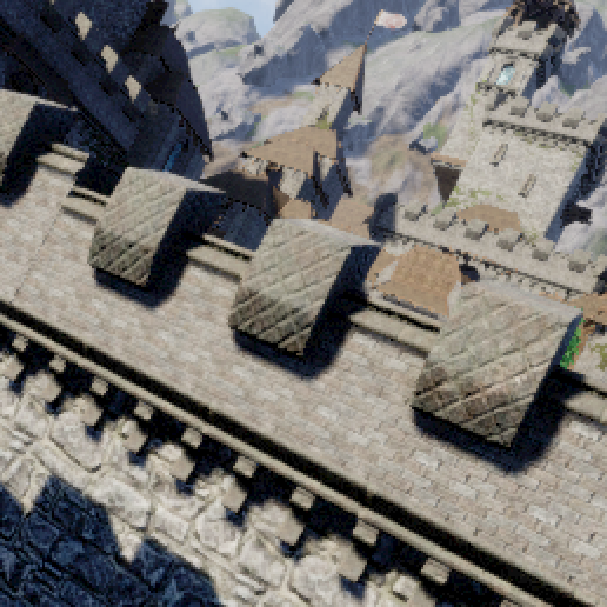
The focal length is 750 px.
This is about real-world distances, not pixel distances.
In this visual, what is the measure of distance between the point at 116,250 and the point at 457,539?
22.7 feet

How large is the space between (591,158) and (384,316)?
256ft

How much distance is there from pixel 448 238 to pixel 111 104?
41724mm

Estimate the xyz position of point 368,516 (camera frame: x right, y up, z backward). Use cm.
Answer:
(83, -300, -1086)

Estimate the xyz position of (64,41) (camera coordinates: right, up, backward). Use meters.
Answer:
(-12.53, 13.74, -38.56)

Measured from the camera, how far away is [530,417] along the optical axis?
35.3 feet

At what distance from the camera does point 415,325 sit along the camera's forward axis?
1159 centimetres

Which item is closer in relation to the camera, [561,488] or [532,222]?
[561,488]

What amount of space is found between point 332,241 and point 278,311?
1.30 meters

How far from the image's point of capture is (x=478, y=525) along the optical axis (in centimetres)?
1046

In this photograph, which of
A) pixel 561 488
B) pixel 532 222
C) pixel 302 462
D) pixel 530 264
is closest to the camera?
pixel 561 488

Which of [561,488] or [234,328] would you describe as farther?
[234,328]

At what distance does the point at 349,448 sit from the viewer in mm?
11154

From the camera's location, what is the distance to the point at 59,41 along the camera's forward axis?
38.3 meters

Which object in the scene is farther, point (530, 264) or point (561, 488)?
point (530, 264)

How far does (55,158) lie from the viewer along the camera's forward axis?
46.5 feet

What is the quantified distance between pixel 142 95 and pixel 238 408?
37.3m

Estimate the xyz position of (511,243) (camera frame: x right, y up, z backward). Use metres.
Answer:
(17.89, 5.16, -75.15)

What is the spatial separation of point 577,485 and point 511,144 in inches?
3078

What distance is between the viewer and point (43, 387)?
13.3 m

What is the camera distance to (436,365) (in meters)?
10.7

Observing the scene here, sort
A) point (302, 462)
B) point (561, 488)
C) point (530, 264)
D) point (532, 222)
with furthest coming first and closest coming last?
point (532, 222) → point (530, 264) → point (302, 462) → point (561, 488)

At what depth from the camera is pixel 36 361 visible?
44.2 feet
